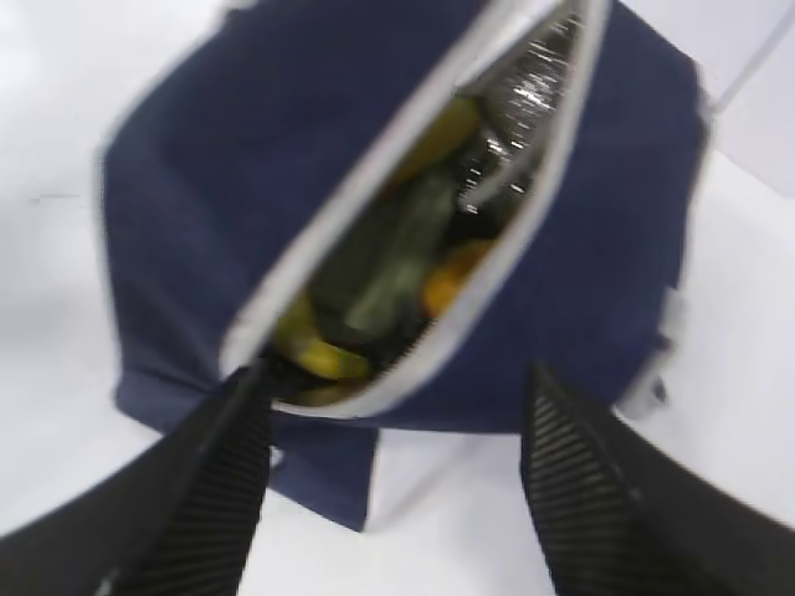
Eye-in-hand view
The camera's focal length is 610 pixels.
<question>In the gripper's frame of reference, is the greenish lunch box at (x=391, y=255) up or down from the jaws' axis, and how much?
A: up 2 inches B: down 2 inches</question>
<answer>B</answer>
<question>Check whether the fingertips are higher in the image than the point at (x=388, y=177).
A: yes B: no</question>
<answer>B</answer>
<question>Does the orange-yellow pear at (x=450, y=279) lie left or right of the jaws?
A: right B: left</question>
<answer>A</answer>
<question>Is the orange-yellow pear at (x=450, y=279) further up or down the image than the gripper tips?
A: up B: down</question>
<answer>A</answer>
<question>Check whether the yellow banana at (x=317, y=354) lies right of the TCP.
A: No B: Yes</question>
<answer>A</answer>
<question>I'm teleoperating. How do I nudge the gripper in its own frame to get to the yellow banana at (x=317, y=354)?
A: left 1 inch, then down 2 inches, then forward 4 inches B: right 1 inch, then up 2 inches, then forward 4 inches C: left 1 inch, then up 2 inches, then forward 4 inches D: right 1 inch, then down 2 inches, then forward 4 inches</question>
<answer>A</answer>
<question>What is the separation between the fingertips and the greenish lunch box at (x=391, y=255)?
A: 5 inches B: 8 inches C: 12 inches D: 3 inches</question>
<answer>B</answer>
